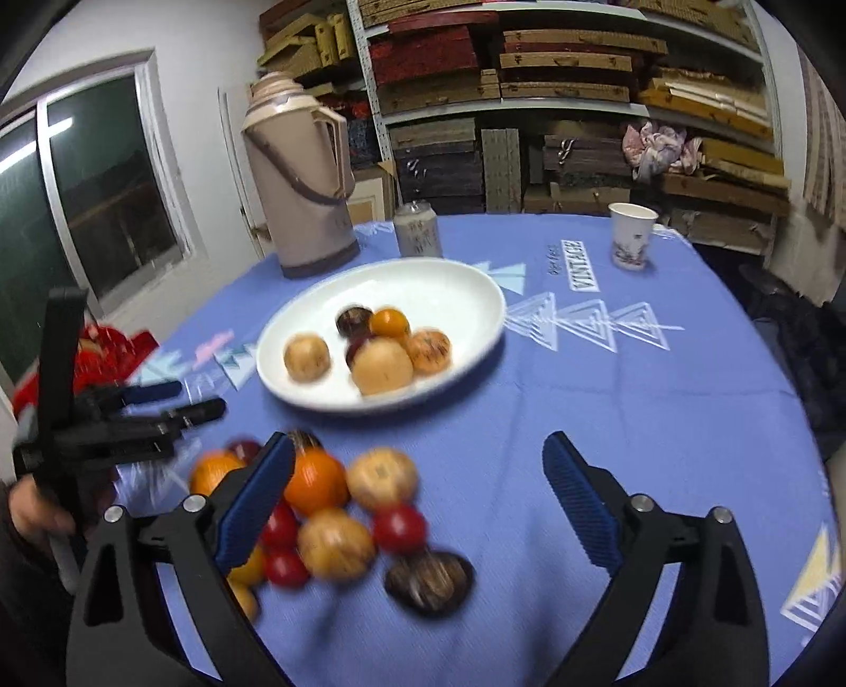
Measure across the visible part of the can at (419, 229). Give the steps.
Physical span ≈ 6.2 cm
Opposite edges: (395, 234), (437, 227)
Span in pixels = sqrt((437 - 395)^2 + (234 - 227)^2) = 43 px
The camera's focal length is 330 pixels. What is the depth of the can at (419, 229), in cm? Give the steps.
Depth = focal length * physical span / span in pixels = 330 * 6.2 / 43 = 47.6 cm
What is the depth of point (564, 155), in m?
1.044
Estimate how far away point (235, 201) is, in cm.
129.7
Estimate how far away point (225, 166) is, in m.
1.184
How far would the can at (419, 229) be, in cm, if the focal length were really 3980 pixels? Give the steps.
Depth = focal length * physical span / span in pixels = 3980 * 6.2 / 43 = 573.9 cm
